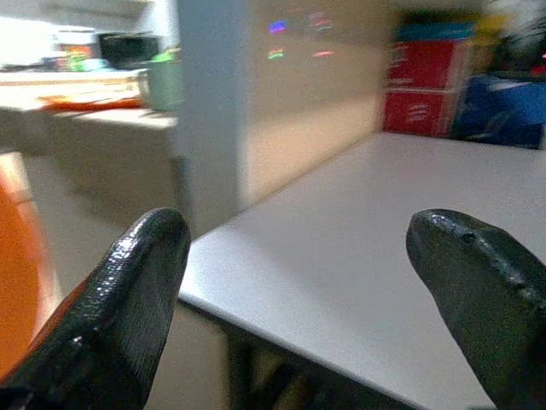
Roughly how far is the surface at [198, 153] from the surface at [351, 389] in the actual scene? No need to be exact.
32 cm.

Find the depth of the surface at [240, 95]. No need to be exact.
37 cm.

Tell me which of the surface at [455, 87] and the surface at [198, 153] sits nearer to the lens.
The surface at [198, 153].

Which lies at the greater depth: the surface at [359, 389] or the surface at [204, 299]?
The surface at [204, 299].

